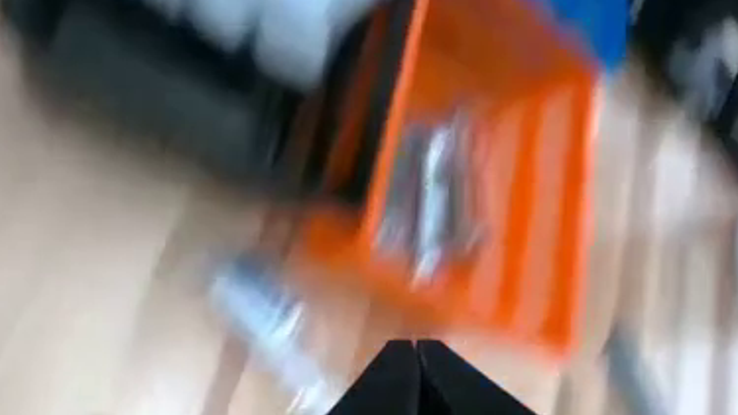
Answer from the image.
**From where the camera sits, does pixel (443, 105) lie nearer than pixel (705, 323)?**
Yes

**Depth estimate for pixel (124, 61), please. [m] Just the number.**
0.215

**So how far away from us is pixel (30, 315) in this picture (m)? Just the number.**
0.180

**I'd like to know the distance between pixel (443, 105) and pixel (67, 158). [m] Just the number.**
0.178

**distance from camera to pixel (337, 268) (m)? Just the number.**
0.232

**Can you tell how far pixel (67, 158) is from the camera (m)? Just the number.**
0.198

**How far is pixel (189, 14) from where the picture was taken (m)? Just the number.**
0.226

